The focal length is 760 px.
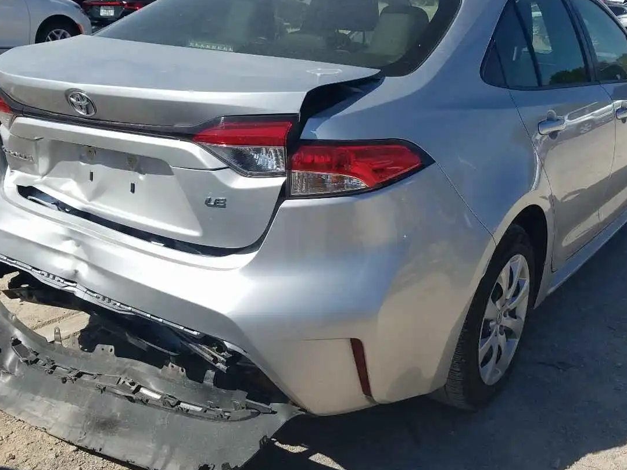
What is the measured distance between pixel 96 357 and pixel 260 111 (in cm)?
113

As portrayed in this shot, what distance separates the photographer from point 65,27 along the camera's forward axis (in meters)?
11.4

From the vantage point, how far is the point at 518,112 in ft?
9.69

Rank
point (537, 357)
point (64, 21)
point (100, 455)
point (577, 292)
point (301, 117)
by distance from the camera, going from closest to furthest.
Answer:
1. point (301, 117)
2. point (100, 455)
3. point (537, 357)
4. point (577, 292)
5. point (64, 21)

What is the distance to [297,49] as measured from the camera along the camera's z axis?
277 centimetres

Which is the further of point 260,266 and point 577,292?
point 577,292

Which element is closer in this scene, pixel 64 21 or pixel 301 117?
pixel 301 117

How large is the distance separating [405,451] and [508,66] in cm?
157

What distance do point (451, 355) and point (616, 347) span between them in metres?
1.43

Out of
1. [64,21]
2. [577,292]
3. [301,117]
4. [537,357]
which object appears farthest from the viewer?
[64,21]

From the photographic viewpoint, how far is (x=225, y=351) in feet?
7.57

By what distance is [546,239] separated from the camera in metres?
3.24

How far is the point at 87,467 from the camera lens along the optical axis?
8.86 feet

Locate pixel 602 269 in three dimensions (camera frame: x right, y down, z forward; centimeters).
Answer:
(180, 22, 464)

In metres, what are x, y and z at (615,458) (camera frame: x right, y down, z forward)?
(1.13, 0.84, 2.84)

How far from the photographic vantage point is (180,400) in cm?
249

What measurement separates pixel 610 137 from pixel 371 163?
2.19m

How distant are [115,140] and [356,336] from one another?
954 millimetres

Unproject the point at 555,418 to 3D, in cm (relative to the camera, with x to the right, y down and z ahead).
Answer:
(98, 74, 306)

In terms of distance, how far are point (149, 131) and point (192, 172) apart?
189 millimetres

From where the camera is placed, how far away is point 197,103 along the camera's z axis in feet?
7.23

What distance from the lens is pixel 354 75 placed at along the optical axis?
243cm

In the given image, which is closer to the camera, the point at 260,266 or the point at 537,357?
the point at 260,266
